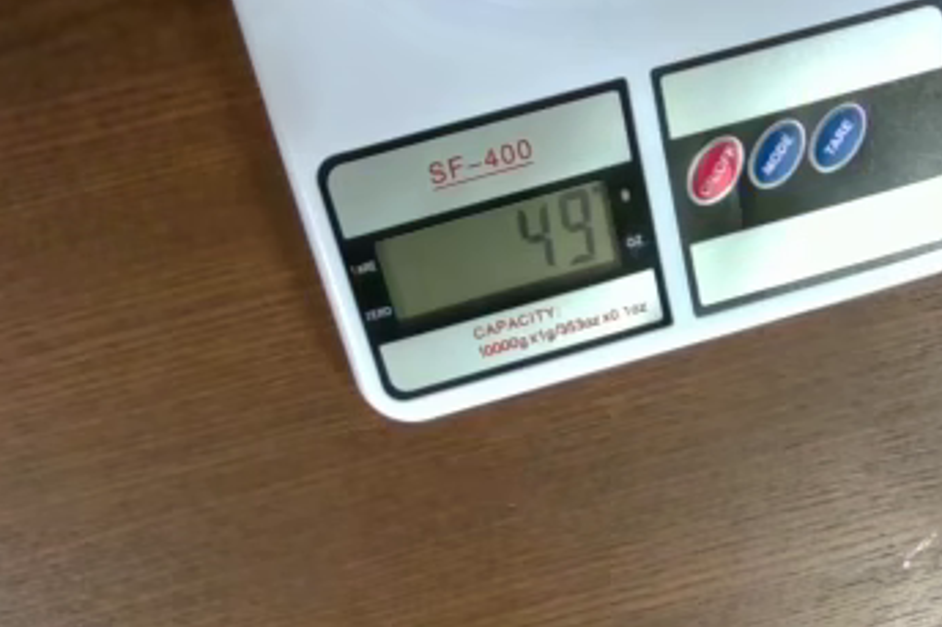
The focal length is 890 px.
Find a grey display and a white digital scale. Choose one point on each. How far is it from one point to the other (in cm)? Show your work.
Grey display: at (527, 242), depth ≈ 19.6 cm
White digital scale: at (622, 113), depth ≈ 19.0 cm
Difference in the image plane ≈ 3.3 cm
Depth difference = 19.6 - 19.0 = 0.6 cm
Distance = √(difference in the image plane² + depth difference²) = √(3.3² + 0.6²) = 3.4 cm
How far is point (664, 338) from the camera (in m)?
0.208
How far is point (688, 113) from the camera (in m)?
0.192
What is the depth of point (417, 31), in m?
0.179
